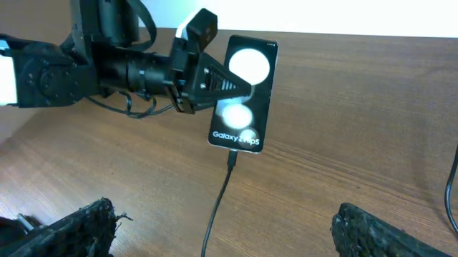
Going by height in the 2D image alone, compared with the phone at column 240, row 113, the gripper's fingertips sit lower.
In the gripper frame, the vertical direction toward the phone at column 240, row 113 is down.
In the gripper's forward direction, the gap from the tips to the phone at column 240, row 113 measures 21.3 cm.
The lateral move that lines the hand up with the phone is 1.7 cm right.
